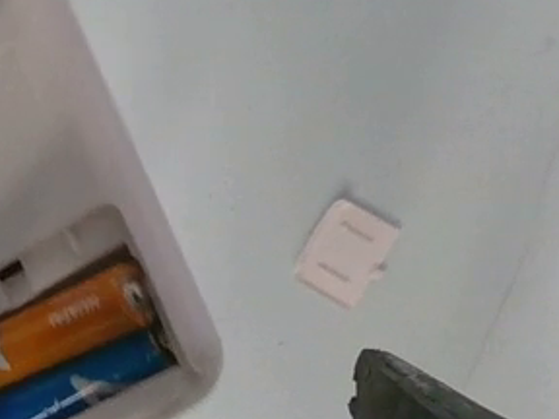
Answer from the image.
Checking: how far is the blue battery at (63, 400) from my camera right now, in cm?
I'd estimate 13.0 centimetres.
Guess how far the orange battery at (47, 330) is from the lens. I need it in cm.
Approximately 13.1 centimetres.
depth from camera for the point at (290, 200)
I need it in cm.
That's 44.2 centimetres.
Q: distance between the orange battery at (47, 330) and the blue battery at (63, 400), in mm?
It comes to 12 millimetres.
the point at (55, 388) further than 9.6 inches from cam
No.
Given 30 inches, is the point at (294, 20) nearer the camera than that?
Yes.
